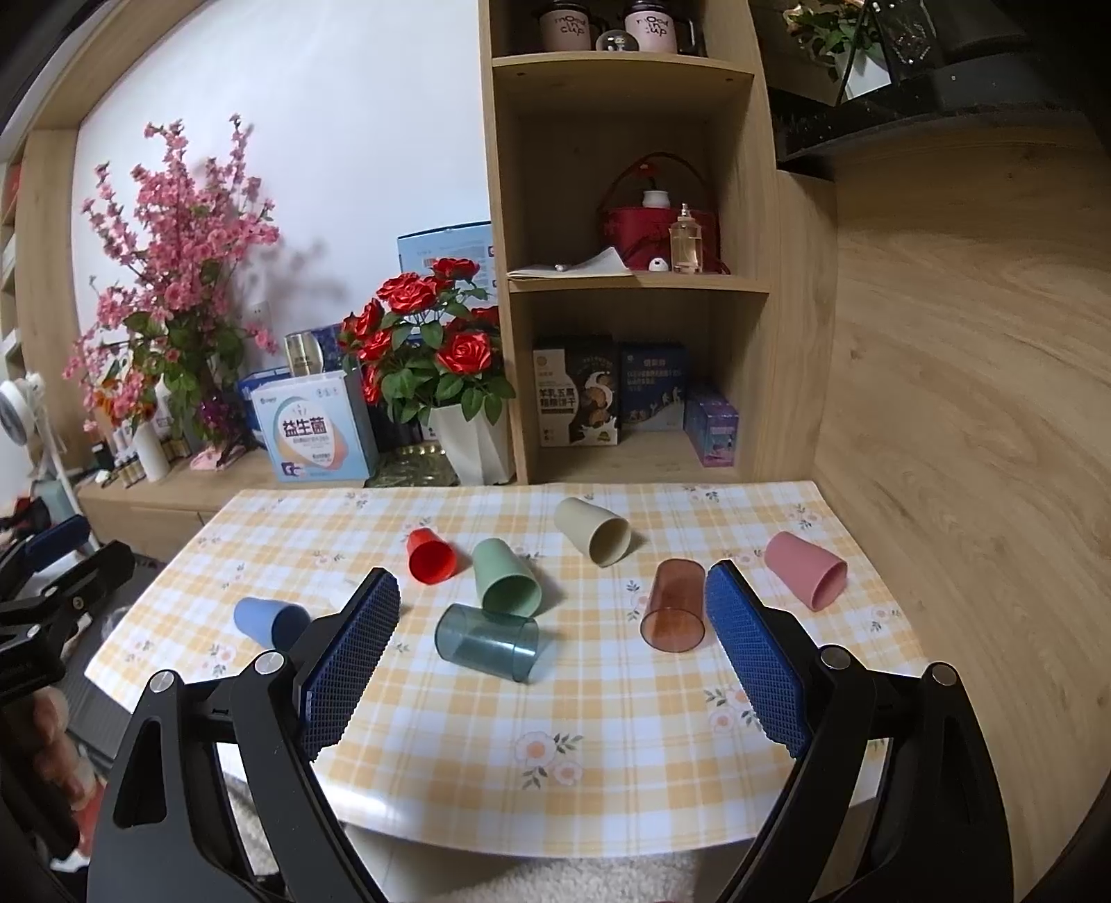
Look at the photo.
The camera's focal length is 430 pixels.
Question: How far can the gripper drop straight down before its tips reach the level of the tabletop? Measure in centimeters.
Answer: 29.8

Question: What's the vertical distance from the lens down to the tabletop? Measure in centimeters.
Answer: 39.0

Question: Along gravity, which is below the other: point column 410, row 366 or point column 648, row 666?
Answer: point column 648, row 666

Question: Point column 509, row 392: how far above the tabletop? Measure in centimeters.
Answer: 18.5

